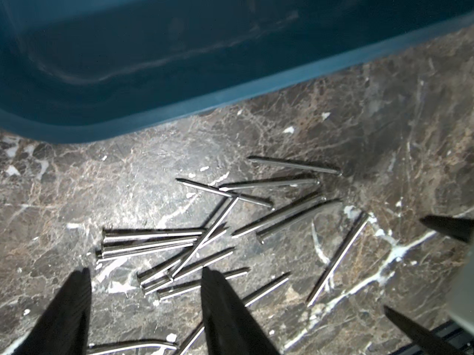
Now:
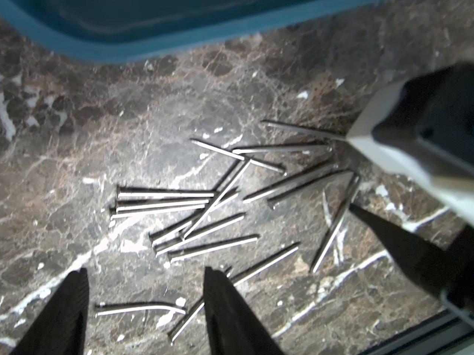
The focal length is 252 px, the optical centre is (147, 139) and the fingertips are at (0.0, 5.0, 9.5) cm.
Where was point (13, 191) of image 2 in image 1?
out of view
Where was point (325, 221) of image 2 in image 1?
[314, 250]
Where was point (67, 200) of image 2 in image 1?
[52, 246]
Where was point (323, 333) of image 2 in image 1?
out of view
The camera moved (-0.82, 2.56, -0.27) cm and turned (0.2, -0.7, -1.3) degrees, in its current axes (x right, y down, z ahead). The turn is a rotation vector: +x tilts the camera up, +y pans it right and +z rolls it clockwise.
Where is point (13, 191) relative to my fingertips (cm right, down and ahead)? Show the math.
Match in image 1: out of view, so can't triangulate
Depth: about 15.6 cm
Right of the camera: about -8.3 cm
Down from the camera: about 3.0 cm
From the fingertips = (right, down, depth) - fingertips = (-8.3, 3.0, 15.6) - (0.0, 5.0, 9.5) = (-8.3, -2.0, 6.1) cm
Between the fingers? no
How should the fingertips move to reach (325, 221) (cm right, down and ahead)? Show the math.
Match in image 1: (314, 250)
Lens distortion: small
Corrected for the turn = (314, 250) rotated by (-0.2, 0.7, 1.3) degrees = (316, 256)
Disparity in y = 256 - 221 = 35 px
Pixels from centre = 256 - 139 = 117 px
Depth = (focal length * move down - pixels from centre * move ahead) / disparity = (252 * 2.56 - 117 * (-0.27)) / 35 = (645.12 - (-31.59)) / 35 = 676.71 / 35 = 19.3 cm
Right of the camera: about 13.7 cm
Down from the camera: about 5.9 cm
From the fingertips = (right, down, depth) - fingertips = (13.7, 5.9, 19.3) - (0.0, 5.0, 9.5) = (13.7, 0.9, 9.8) cm
Between the fingers? no
